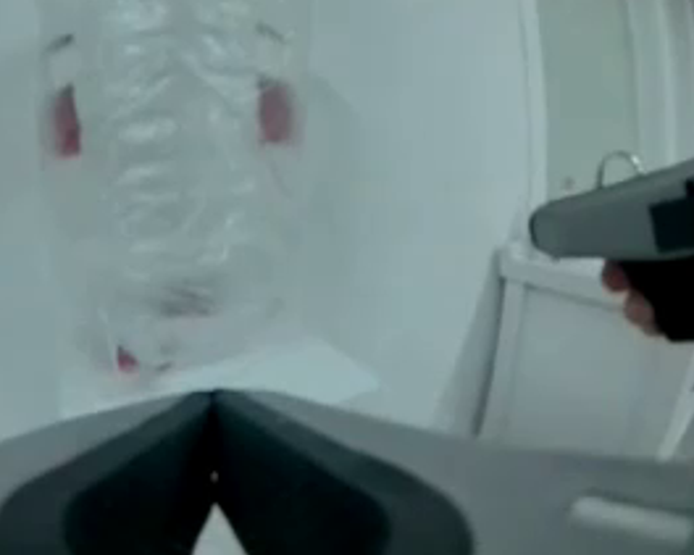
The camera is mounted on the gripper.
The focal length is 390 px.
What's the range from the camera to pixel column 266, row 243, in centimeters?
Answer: Roughly 35.6 centimeters.
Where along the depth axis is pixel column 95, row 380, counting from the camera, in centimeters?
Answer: Roughly 30.9 centimeters.
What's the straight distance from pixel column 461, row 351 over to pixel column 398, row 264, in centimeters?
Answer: Roughly 37.4 centimeters.
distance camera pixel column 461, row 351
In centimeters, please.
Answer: Roughly 108.7 centimeters.
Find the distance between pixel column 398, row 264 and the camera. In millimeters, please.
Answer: Roughly 848 millimeters.
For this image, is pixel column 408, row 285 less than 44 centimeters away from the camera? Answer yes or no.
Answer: No.
